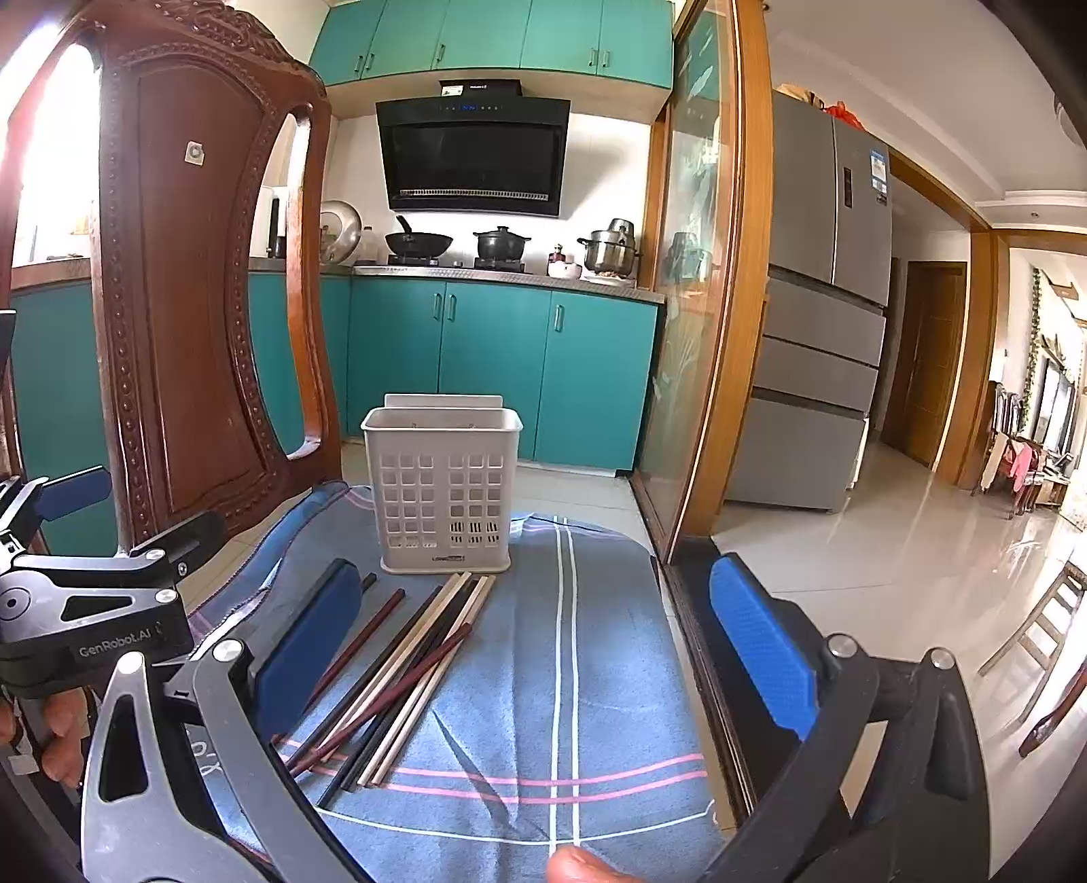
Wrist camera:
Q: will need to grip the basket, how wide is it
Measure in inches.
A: 5.1
